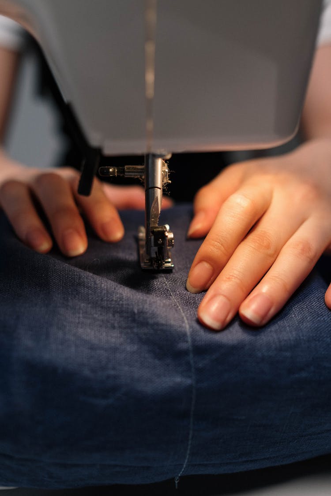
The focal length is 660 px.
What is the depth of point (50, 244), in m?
0.365
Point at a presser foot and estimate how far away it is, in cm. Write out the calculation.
Location: (156, 248)
Opposite edges: (156, 225), (156, 270)
Size in the image = 270 - 225 = 45 px
Actual size ~ 2.3 cm
Distance from the camera = focal length * actual size / size in the image = 660 * 2.3 / 45 = 33.7 cm
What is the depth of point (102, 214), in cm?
38.7
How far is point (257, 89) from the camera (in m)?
0.282
